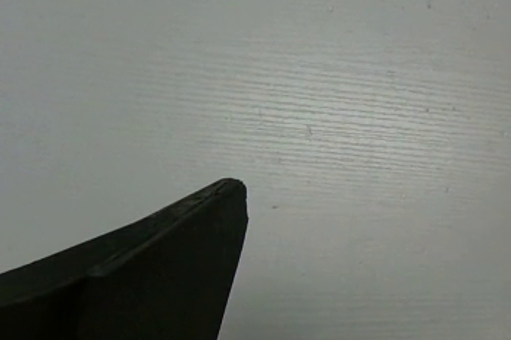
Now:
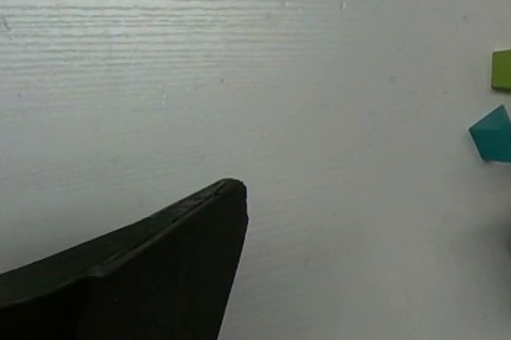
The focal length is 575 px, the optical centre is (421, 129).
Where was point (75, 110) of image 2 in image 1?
[341, 197]
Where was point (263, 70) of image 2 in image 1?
[480, 185]
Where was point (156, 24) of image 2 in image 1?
[406, 140]
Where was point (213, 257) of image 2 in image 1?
on the gripper
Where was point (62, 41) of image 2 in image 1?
[341, 146]
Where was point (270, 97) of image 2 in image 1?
[483, 207]
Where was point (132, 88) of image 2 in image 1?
[381, 186]
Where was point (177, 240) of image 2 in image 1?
on the gripper
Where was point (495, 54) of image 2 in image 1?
out of view
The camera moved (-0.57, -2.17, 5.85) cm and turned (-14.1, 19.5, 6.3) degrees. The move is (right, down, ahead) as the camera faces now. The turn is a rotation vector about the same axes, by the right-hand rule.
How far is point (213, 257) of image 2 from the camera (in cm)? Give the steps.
In image 1: it moves with the camera, so can't triangulate
Depth by eye ≈ 12.9 cm
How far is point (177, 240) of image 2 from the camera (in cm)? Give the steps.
In image 1: it moves with the camera, so can't triangulate
Depth by eye ≈ 11.1 cm
